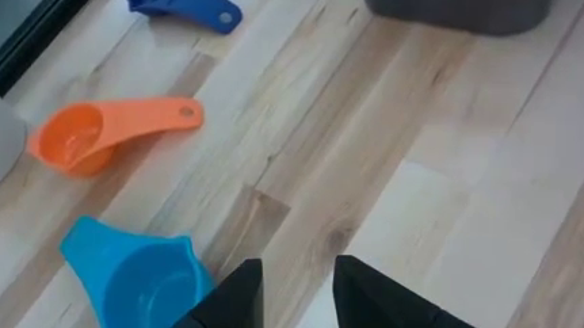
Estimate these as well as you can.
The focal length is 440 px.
1. From this vantage point, how far off is the point at x=176, y=167?
a: 158mm b: 321mm
b: 321mm
2. Distance of the point at x=121, y=110 from the lens?
a: 155mm b: 329mm
b: 329mm
3. What's the distance to the point at x=400, y=31 from the camera position?
a: 323mm b: 2601mm c: 647mm d: 1298mm
a: 323mm
4. depth of the point at x=292, y=137
a: 304mm b: 616mm
a: 304mm
